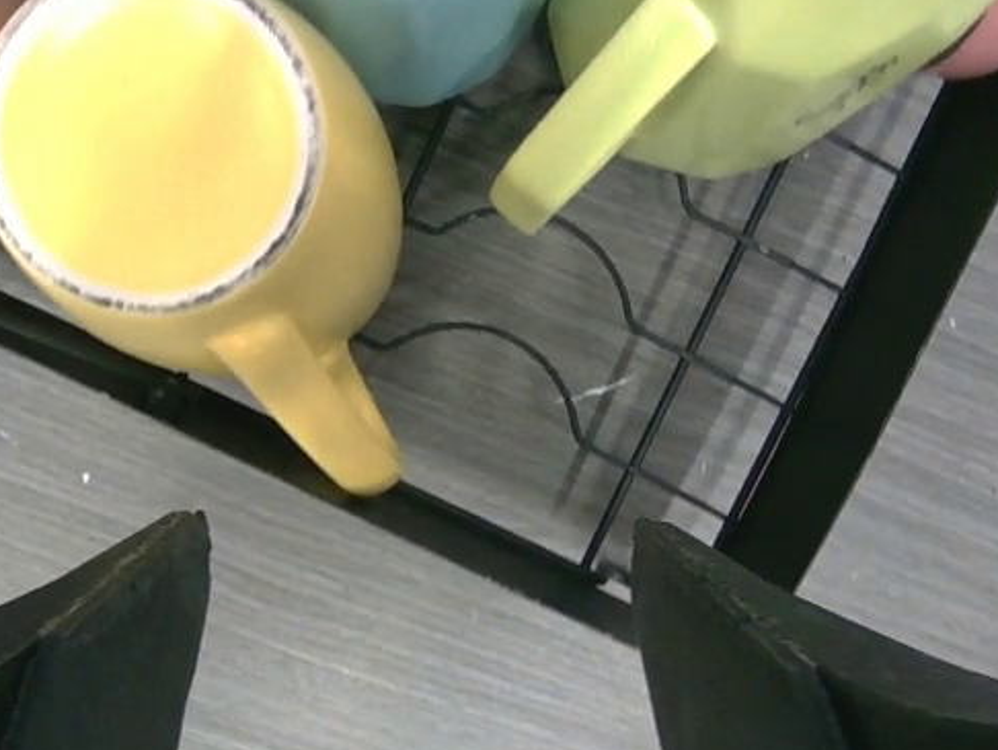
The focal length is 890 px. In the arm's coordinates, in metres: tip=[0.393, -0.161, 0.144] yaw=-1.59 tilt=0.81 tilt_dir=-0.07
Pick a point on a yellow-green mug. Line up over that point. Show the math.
Yellow-green mug: at (730, 42)
Going straight down, the gripper lands at: (401, 470)
Offset right in the picture ≈ 0.054 m
Offset up in the picture ≈ 0.086 m
Picture right, in the arm's axes = (cos(yaw), sin(yaw)) = (cos(-1.59), sin(-1.59)) = (-0.019, -1.000)
Picture up, in the arm's axes = (-sin(yaw), cos(yaw)) = (1.000, -0.019)
Move = offset right × picture right + offset up × picture up = 0.054 × (-0.019, -1.000) + 0.086 × (1.000, -0.019) = (0.085, -0.056) m
New position = tip + move = (0.393, -0.161) + (0.085, -0.056) = (0.478, -0.217) m
Distance to move = √(0.085² + (-0.056)²) = 0.102 m
Lined up before the move (within 0.02 m)? 0.102 ≥ 0.02, so no
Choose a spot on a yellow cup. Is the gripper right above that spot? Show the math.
Yellow cup: at (185, 157)
Going straight down, the gripper lands at: (401, 470)
Offset right in the picture ≈ -0.037 m
Offset up in the picture ≈ 0.062 m
Picture right, in the arm's axes = (cos(yaw), sin(yaw)) = (cos(-1.59), sin(-1.59)) = (-0.019, -1.000)
Picture up, in the arm's axes = (-sin(yaw), cos(yaw)) = (1.000, -0.019)
Move = offset right × picture right + offset up × picture up = -0.037 × (-0.019, -1.000) + 0.062 × (1.000, -0.019) = (0.063, 0.036) m
New position = tip + move = (0.393, -0.161) + (0.063, 0.036) = (0.456, -0.125) m
Distance to move = √(0.063² + 0.036²) = 0.073 m
Lined up (within 0.02 m)? 0.073 ≥ 0.02, so no
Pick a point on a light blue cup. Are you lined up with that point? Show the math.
Light blue cup: at (421, 7)
Going straight down, the gripper lands at: (401, 470)
Offset right in the picture ≈ 0.002 m
Offset up in the picture ≈ 0.099 m
Picture right, in the arm's axes = (cos(yaw), sin(yaw)) = (cos(-1.59), sin(-1.59)) = (-0.019, -1.000)
Picture up, in the arm's axes = (-sin(yaw), cos(yaw)) = (1.000, -0.019)
Move = offset right × picture right + offset up × picture up = 0.002 × (-0.019, -1.000) + 0.099 × (1.000, -0.019) = (0.099, -0.004) m
New position = tip + move = (0.393, -0.161) + (0.099, -0.004) = (0.492, -0.165) m
Distance to move = √(0.099² + (-0.004)²) = 0.099 m
Lined up (within 0.02 m)? 0.099 ≥ 0.02, so no
